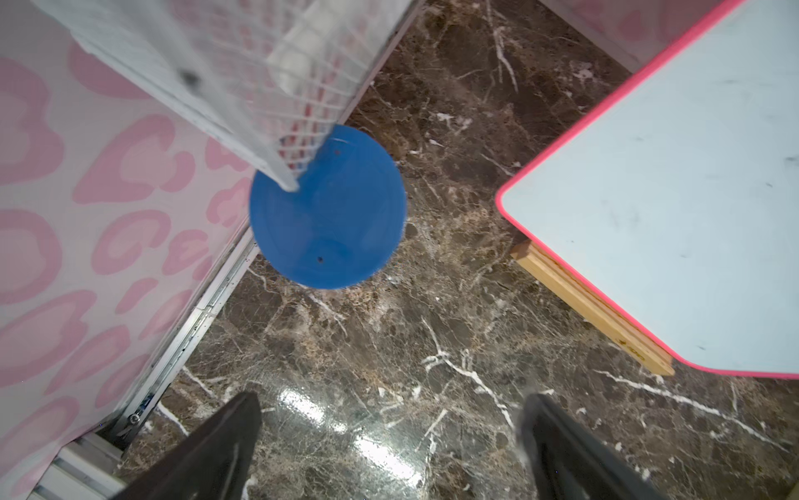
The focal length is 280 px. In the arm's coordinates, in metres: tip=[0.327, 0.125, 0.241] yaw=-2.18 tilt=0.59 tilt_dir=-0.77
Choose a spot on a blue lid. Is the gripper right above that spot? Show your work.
Blue lid: pixel (328, 230)
Where the gripper would land: (369, 320)
Error right in the picture ≈ -0.024 m
Error up in the picture ≈ 0.060 m
Picture right, in the arm's axes = (cos(yaw), sin(yaw)) = (cos(-2.18), sin(-2.18)) = (-0.572, -0.820)
Picture up, in the arm's axes = (-sin(yaw), cos(yaw)) = (0.820, -0.572)
Move = error right · picture right + error up · picture up = -0.024 · (-0.572, -0.820) + 0.060 · (0.820, -0.572) = (0.063, -0.015) m
Goal = tip + move = (0.327, 0.125) + (0.063, -0.015) = (0.390, 0.110) m
Length of the move = √(0.063² + (-0.015)²) = 0.065 m
Lined up (within 0.02 m)? 0.065 ≥ 0.02, so no
